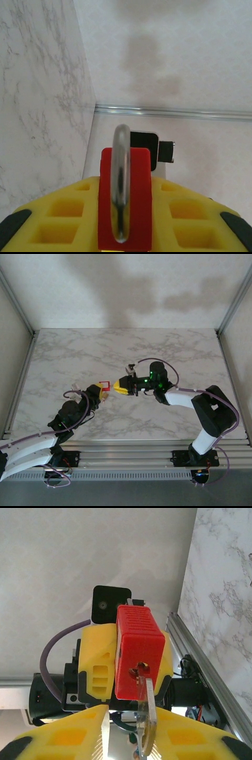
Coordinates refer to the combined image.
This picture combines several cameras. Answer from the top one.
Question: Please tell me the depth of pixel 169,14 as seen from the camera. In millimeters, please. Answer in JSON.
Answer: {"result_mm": 552}

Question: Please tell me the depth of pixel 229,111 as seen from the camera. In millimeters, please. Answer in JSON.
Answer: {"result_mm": 910}

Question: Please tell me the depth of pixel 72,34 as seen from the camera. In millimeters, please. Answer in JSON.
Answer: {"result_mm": 559}

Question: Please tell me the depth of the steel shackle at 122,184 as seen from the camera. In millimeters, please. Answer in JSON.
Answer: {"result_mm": 63}

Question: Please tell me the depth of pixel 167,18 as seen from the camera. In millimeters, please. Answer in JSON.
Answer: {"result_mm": 563}

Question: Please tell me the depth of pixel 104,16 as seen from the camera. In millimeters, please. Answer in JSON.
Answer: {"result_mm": 577}

